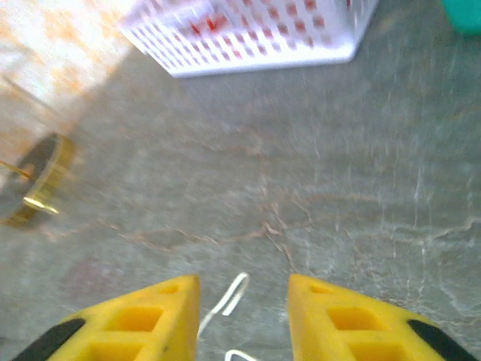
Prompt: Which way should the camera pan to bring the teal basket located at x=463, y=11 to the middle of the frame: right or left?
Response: right

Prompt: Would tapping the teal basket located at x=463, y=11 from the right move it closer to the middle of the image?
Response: yes

